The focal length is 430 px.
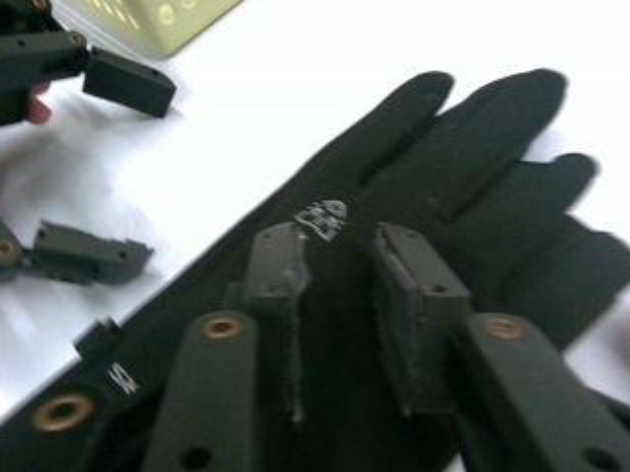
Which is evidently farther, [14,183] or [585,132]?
[14,183]

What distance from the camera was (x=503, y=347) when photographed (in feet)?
0.21

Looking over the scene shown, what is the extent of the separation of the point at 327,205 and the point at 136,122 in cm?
12.7

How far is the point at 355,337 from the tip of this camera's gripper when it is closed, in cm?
2.3

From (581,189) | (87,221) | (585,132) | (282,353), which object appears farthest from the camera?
(87,221)

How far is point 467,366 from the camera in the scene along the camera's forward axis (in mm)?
67

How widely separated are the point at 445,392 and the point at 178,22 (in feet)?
0.77

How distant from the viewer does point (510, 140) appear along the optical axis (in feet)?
0.50

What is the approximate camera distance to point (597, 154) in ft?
0.54

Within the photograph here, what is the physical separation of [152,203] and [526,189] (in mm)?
152

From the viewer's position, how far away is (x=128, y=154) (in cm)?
21.0

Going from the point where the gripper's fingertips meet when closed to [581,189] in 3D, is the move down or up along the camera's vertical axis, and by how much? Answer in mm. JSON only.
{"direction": "up", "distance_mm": 21}

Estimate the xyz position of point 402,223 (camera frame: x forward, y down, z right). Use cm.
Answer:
(14.3, -0.4, 2.9)

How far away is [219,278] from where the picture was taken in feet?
0.52

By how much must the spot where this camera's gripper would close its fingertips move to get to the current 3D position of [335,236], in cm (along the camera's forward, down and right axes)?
(3.0, -0.6, 0.2)

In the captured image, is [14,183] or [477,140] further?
[14,183]

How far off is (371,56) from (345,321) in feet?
0.48

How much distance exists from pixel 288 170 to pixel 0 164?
162 millimetres

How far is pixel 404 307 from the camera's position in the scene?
3.19 inches

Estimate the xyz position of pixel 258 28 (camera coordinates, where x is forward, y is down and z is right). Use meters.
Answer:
(0.240, -0.117, -0.032)

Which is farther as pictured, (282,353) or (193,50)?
(193,50)

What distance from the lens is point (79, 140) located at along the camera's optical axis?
221 millimetres

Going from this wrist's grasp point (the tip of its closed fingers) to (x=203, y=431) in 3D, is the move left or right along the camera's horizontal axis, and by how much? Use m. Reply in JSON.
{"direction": "left", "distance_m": 0.017}

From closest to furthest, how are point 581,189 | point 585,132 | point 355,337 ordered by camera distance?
point 355,337 < point 581,189 < point 585,132

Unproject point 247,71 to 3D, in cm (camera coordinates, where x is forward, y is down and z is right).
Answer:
(22.4, -8.7, -3.6)

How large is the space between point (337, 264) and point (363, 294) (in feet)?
0.04

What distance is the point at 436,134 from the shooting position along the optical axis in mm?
165
